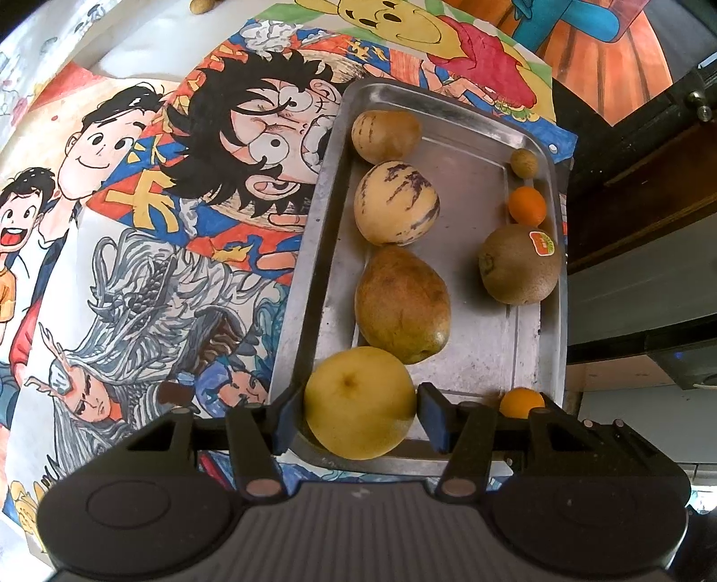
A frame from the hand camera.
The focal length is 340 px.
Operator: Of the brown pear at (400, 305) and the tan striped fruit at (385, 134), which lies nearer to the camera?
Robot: The brown pear
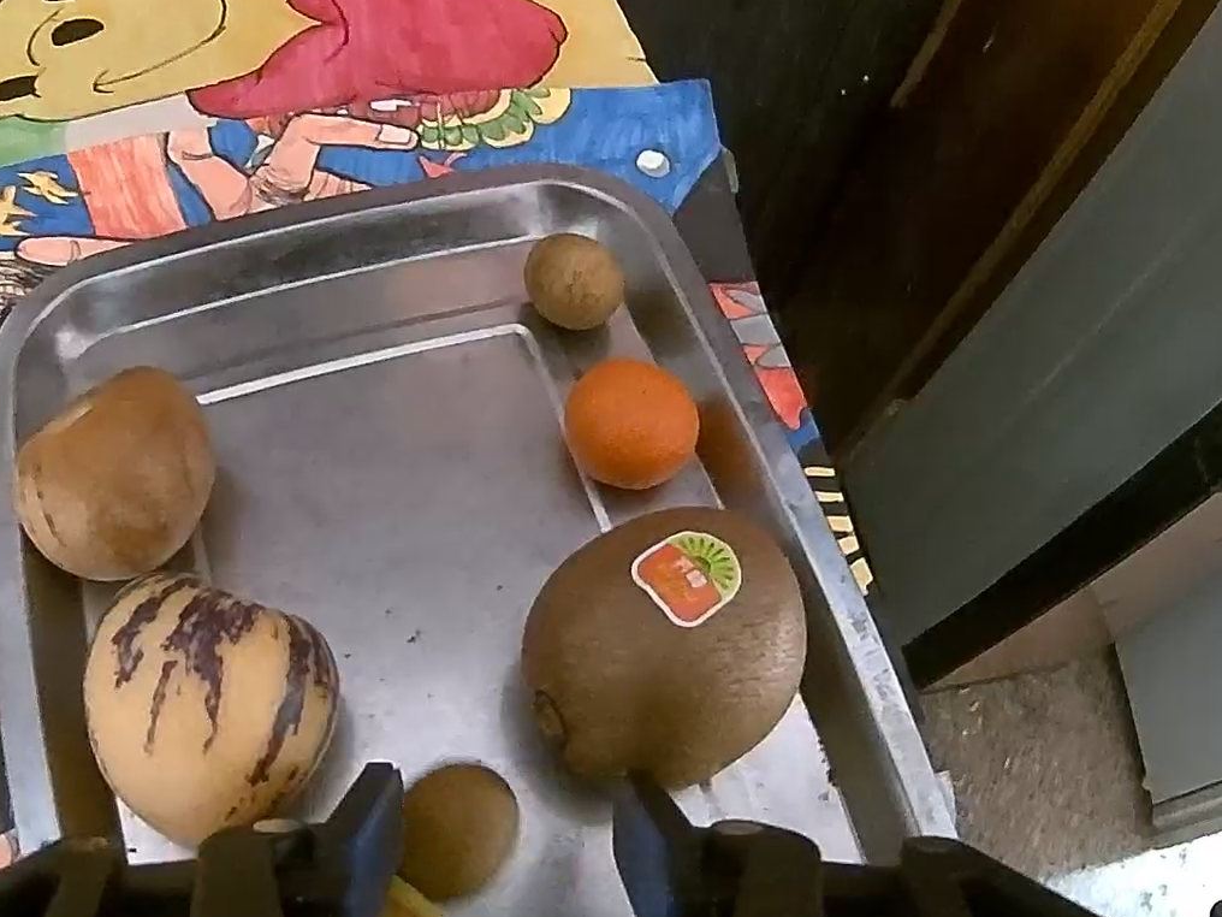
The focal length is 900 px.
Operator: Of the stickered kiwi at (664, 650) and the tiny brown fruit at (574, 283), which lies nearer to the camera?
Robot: The stickered kiwi
